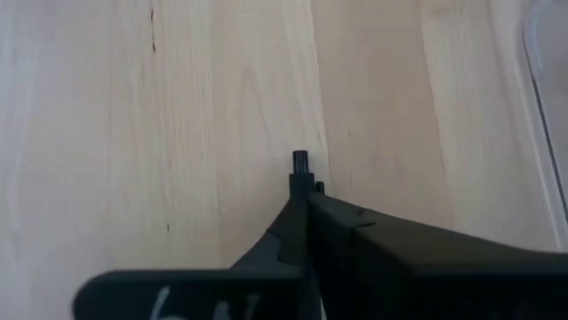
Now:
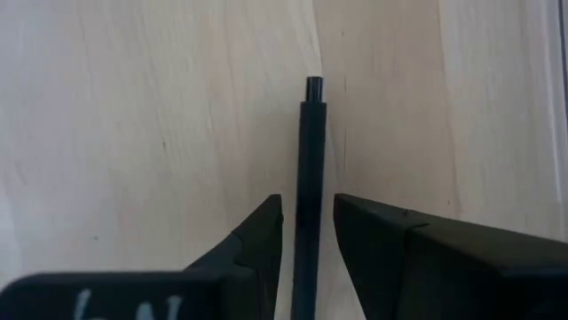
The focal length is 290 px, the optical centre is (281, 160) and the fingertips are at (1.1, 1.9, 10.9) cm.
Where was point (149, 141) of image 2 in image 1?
[151, 206]
